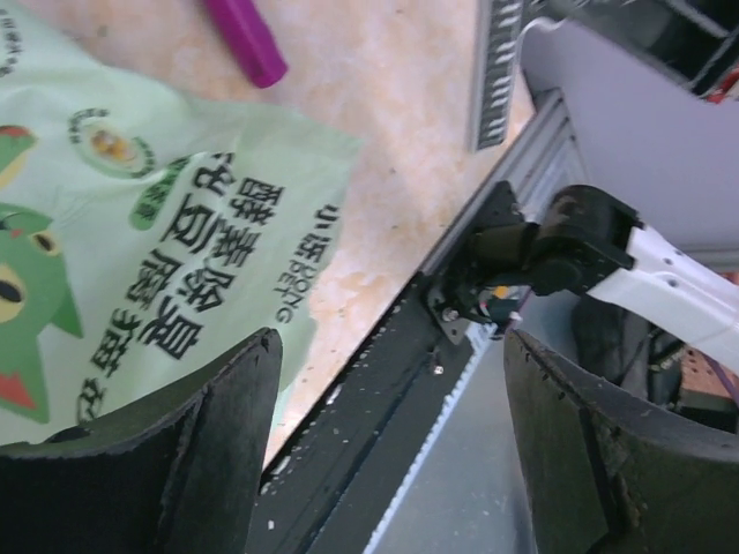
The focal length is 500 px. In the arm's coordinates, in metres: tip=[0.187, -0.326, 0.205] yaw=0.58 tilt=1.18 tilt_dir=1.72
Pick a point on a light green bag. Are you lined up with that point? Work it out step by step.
Light green bag: at (116, 207)
Going straight down, the gripper lands at: (150, 338)
Gap right in the picture ≈ -0.039 m
Gap up in the picture ≈ 0.059 m
Picture right, in the arm's axes = (cos(yaw), sin(yaw)) = (cos(0.58), sin(0.58)) = (0.836, 0.548)
Picture up, in the arm's axes = (-sin(yaw), cos(yaw)) = (-0.548, 0.836)
Move = gap right · picture right + gap up · picture up = -0.039 · (0.836, 0.548) + 0.059 · (-0.548, 0.836) = (-0.065, 0.028) m
Goal = tip + move = (0.187, -0.326) + (-0.065, 0.028) = (0.122, -0.298) m
Distance to move = √((-0.065)² + 0.028²) = 0.071 m
Lined up (within 0.02 m)? 0.071 ≥ 0.02, so no
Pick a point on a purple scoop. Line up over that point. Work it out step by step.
Purple scoop: at (245, 31)
Going straight down, the gripper lands at: (150, 338)
Gap right in the picture ≈ 0.030 m
Gap up in the picture ≈ 0.186 m
Picture right, in the arm's axes = (cos(yaw), sin(yaw)) = (cos(0.58), sin(0.58)) = (0.836, 0.548)
Picture up, in the arm's axes = (-sin(yaw), cos(yaw)) = (-0.548, 0.836)
Move = gap right · picture right + gap up · picture up = 0.030 · (0.836, 0.548) + 0.186 · (-0.548, 0.836) = (-0.077, 0.172) m
Goal = tip + move = (0.187, -0.326) + (-0.077, 0.172) = (0.110, -0.154) m
Distance to move = √((-0.077)² + 0.172²) = 0.188 m
Lined up to begin with (within 0.02 m)? 0.188 ≥ 0.02, so no
